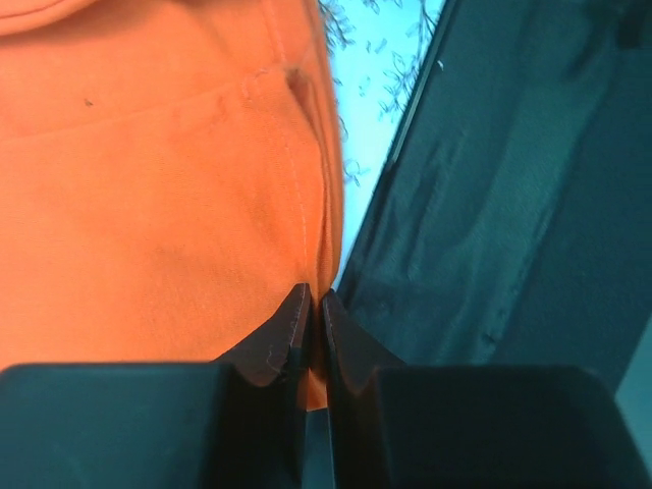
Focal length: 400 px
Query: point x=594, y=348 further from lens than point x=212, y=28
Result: yep
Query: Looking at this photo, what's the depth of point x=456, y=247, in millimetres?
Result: 154 millimeters
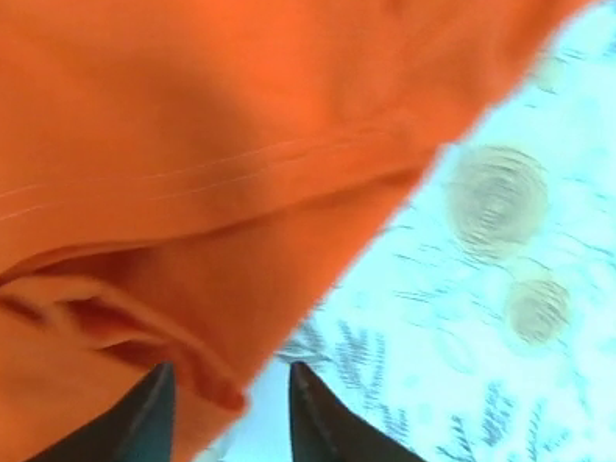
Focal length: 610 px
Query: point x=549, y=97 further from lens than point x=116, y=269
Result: yep
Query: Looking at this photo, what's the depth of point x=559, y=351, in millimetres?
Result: 220 millimeters
